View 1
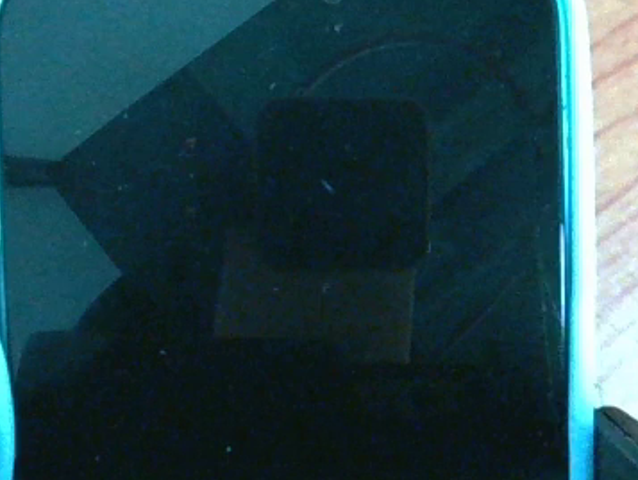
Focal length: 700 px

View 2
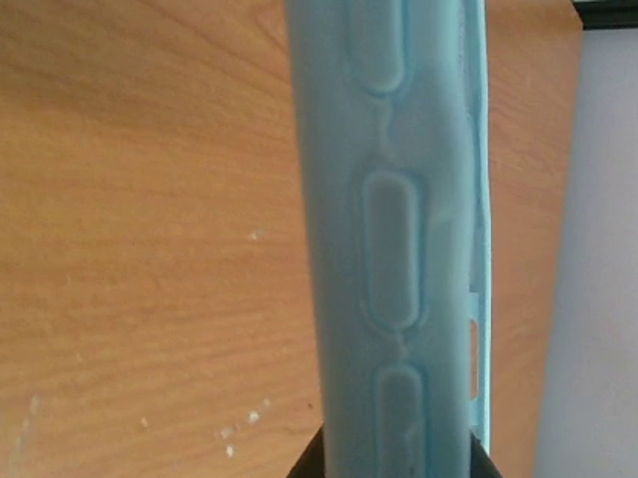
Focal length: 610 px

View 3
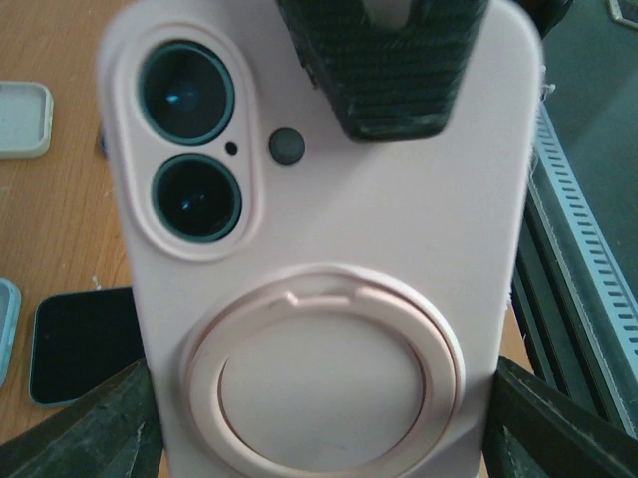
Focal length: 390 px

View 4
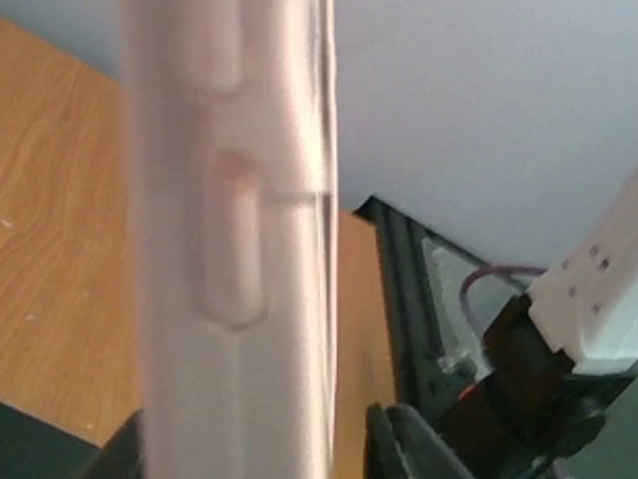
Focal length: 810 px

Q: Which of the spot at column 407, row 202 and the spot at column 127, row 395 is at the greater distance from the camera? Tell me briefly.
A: the spot at column 407, row 202
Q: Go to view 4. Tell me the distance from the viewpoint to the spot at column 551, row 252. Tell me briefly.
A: Estimated at 910 millimeters.
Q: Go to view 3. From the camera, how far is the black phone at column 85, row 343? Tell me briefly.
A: About 248 millimeters.
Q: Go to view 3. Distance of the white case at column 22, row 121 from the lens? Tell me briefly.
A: Looks like 321 millimeters.
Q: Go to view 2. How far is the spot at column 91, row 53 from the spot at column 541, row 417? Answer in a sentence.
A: My estimate is 752 millimeters.
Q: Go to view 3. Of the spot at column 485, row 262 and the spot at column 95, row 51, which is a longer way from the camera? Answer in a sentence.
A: My answer is the spot at column 95, row 51.
